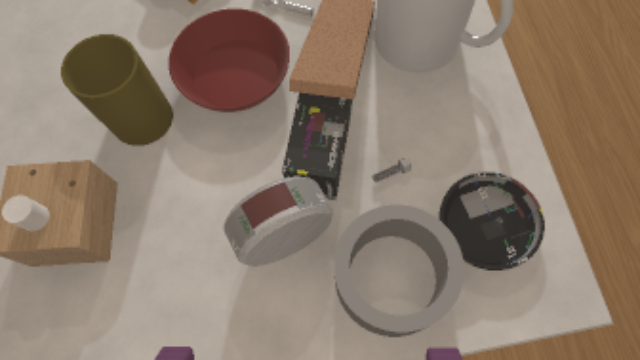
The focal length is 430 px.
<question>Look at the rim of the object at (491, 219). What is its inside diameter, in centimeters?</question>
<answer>8.3 centimetres</answer>
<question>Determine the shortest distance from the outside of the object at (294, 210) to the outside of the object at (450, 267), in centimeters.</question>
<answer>1.6 centimetres</answer>
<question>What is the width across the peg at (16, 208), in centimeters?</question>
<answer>2.2 centimetres</answer>
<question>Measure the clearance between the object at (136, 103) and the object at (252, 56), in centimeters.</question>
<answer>1.3 centimetres</answer>
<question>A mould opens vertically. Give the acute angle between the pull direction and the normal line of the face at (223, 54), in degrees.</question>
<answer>1 degree</answer>
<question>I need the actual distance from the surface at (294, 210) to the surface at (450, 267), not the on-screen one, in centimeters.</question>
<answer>12.7 centimetres</answer>
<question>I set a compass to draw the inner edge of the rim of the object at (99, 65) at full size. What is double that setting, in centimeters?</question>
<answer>5.8 centimetres</answer>
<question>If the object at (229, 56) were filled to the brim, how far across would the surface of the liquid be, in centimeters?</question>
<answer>11.4 centimetres</answer>
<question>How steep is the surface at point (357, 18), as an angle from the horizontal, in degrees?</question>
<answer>22 degrees</answer>
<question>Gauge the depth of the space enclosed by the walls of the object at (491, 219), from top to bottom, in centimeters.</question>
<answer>1.4 centimetres</answer>
